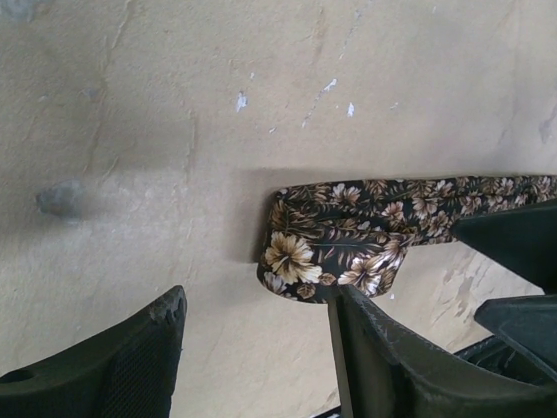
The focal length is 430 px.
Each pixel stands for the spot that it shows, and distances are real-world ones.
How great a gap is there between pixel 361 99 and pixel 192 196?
0.11 m

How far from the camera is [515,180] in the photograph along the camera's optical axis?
37.8 cm

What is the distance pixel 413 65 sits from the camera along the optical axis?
0.26 meters

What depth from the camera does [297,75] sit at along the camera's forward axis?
0.679ft

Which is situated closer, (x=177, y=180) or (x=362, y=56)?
(x=177, y=180)

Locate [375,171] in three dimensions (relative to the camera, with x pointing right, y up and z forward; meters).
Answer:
(0.061, 0.023, 0.268)

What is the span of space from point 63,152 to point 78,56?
0.03m

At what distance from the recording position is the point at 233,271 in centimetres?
22.5

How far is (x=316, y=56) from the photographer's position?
0.689 feet

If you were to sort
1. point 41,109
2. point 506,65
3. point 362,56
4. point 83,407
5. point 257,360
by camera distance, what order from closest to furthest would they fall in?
point 83,407 < point 41,109 < point 362,56 < point 257,360 < point 506,65

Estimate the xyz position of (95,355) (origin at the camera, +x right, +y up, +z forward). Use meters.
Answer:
(-0.037, -0.029, 0.086)

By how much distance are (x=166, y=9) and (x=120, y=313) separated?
128mm

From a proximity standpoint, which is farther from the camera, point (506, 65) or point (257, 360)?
point (506, 65)

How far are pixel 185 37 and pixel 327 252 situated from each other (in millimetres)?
110

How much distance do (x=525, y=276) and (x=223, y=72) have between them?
0.780 ft

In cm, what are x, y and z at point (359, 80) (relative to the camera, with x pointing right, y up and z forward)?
(4.4, 6.9, 23.2)

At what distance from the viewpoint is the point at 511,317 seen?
7.57 inches

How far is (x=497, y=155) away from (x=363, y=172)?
166 mm

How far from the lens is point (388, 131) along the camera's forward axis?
0.26m

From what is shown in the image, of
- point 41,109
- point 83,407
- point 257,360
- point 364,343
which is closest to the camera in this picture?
point 83,407

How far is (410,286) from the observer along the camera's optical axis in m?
0.34

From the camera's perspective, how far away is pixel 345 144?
24.3 centimetres

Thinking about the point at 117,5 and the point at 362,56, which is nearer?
the point at 117,5
